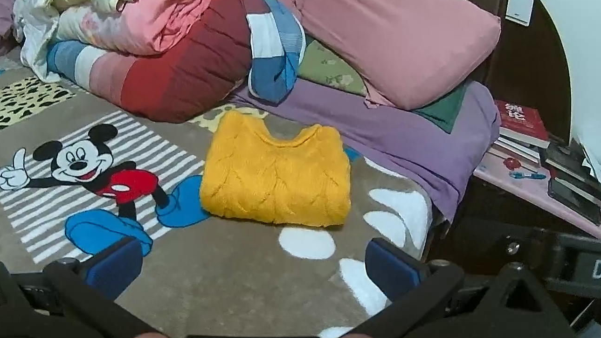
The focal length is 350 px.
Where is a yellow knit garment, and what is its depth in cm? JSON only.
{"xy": [259, 176], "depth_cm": 42.2}
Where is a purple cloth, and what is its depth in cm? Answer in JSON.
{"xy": [404, 142], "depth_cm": 57.4}
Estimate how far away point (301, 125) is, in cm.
65.8
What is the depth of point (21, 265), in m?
0.33
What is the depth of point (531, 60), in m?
0.65
